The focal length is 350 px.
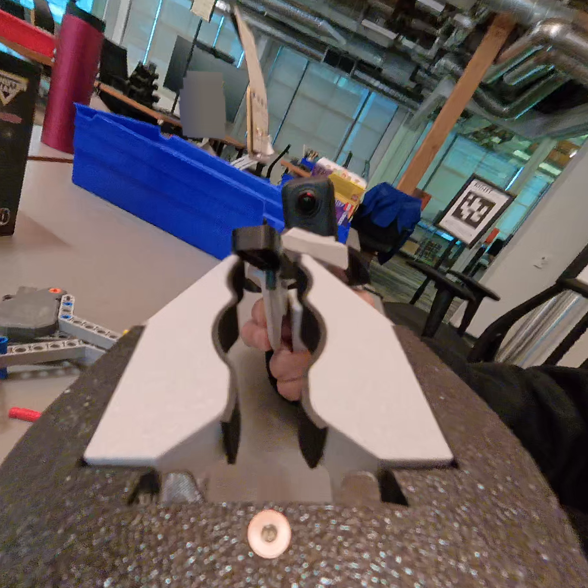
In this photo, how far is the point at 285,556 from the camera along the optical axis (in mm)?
48

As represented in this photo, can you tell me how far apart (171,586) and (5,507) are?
0.106 feet

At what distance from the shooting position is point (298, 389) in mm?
237

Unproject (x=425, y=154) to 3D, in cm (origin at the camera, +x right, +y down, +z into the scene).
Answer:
(137.3, -148.1, 383.0)

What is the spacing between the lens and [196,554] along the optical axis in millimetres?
47

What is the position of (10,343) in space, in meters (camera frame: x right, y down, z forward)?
(-0.155, 0.027, 0.178)

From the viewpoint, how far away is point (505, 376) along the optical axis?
0.355m

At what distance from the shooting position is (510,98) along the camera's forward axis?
14.823 ft

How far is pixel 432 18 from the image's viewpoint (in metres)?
4.528

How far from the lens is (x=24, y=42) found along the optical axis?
1.639 metres

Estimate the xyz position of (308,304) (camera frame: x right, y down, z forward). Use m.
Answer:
(0.003, 0.003, 0.105)

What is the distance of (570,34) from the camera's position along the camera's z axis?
2.787m

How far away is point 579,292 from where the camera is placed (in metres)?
0.678
